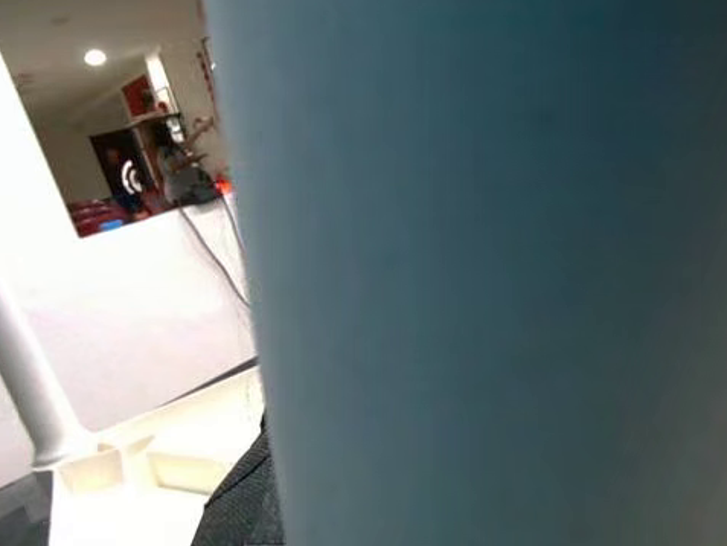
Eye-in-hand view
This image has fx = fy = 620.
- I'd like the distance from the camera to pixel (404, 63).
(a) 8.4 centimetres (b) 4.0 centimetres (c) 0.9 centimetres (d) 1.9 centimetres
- b
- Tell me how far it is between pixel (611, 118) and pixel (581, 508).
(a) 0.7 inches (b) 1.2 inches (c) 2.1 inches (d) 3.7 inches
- b
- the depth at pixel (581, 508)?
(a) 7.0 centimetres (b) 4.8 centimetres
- b
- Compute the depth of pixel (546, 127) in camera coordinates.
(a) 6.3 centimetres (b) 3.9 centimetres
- b
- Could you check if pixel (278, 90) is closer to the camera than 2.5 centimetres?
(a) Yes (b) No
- b
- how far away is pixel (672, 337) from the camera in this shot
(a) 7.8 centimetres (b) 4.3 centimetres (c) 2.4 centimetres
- b
